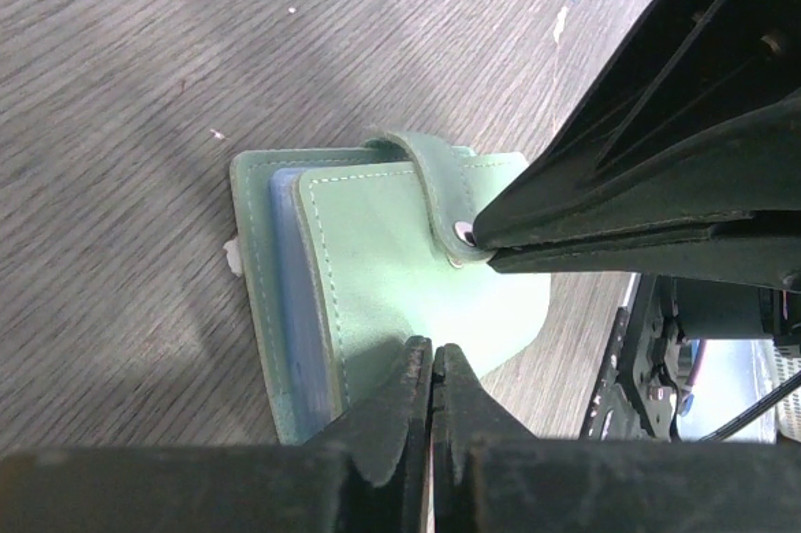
Only counting the approach direction, the strap is forward of the fingertip plane by 3.4 centimetres.
